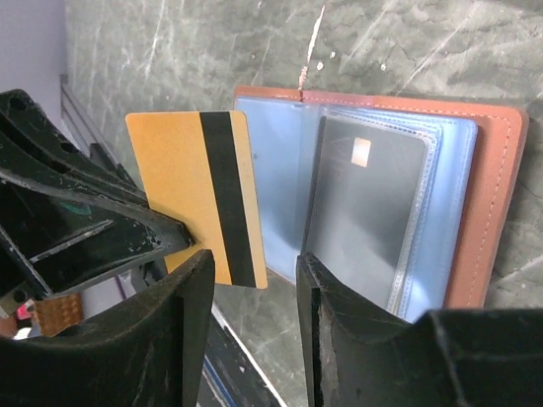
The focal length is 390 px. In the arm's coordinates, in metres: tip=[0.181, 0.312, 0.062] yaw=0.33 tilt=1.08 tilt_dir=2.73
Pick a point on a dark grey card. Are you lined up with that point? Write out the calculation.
Dark grey card: at (371, 165)
Where the gripper would land if lowered vertically: (340, 235)
Gap right in the image ≈ 0.015 m
Gap up in the image ≈ 0.033 m
Image right, in the arm's axes = (cos(yaw), sin(yaw)) = (cos(0.33), sin(0.33)) = (0.946, 0.324)
Image up, in the arm's axes = (-sin(yaw), cos(yaw)) = (-0.324, 0.946)
Move = gap right × image right + gap up × image up = 0.015 × (0.946, 0.324) + 0.033 × (-0.324, 0.946) = (0.003, 0.036) m
Goal = tip + move = (0.181, 0.312) + (0.003, 0.036) = (0.184, 0.348) m
Distance to move = √(0.003² + 0.036²) = 0.036 m
Lined up (within 0.02 m)? 0.036 ≥ 0.02, so no
